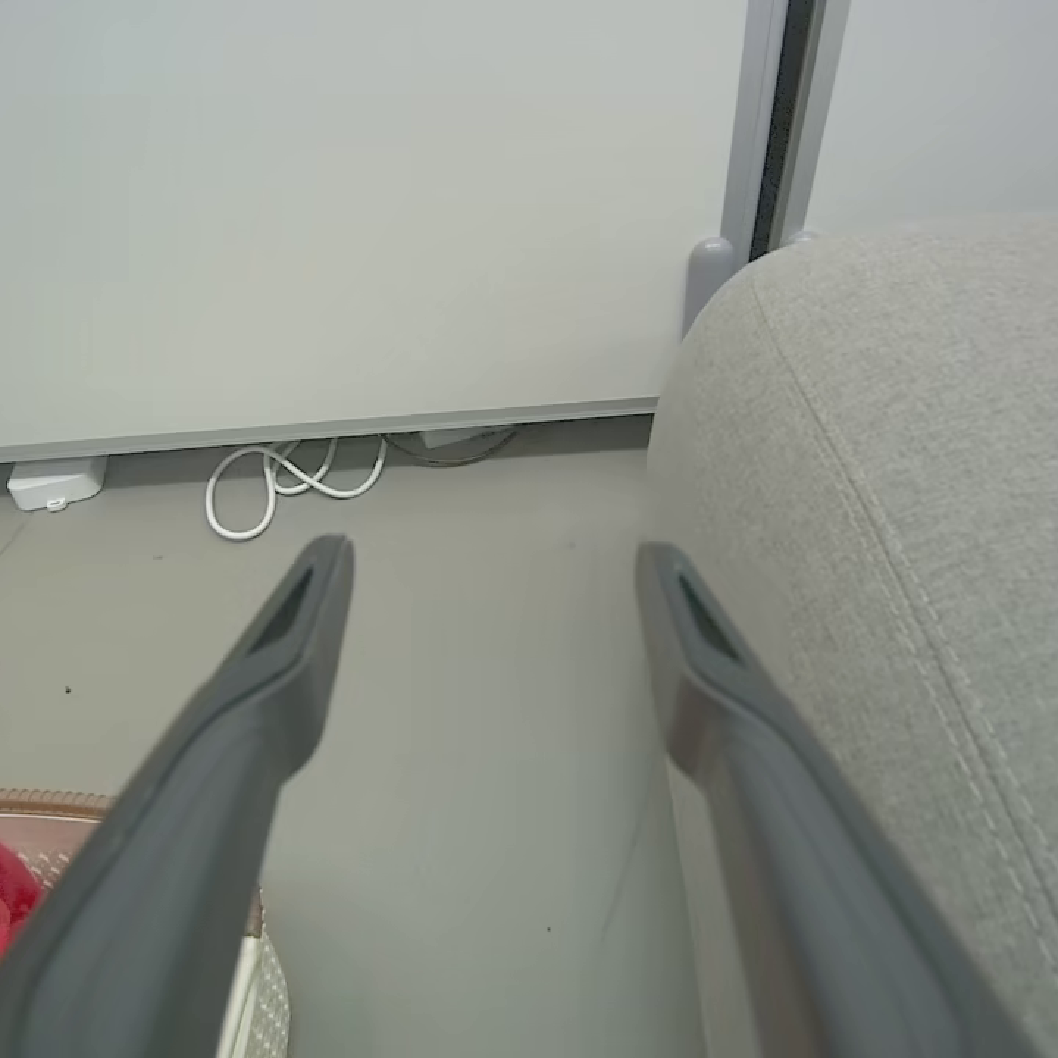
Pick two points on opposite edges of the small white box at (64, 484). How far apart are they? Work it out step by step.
Physical span ≈ 10.1 cm
Edges: (8, 489), (103, 481)
Span in the image = √((103 - 8)² + (489 - 481)²) = 95 px
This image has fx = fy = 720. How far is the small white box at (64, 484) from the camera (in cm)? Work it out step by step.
Distance from the camera = focal length × physical span / span in the image = 720 × 10.1 / 95 = 76.5 cm
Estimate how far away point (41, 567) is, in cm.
72.7
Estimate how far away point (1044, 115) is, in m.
0.557
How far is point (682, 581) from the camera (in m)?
0.096
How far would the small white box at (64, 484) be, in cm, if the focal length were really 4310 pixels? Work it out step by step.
Distance from the camera = focal length × physical span / span in the image = 4310 × 10.1 / 95 = 458.2 cm
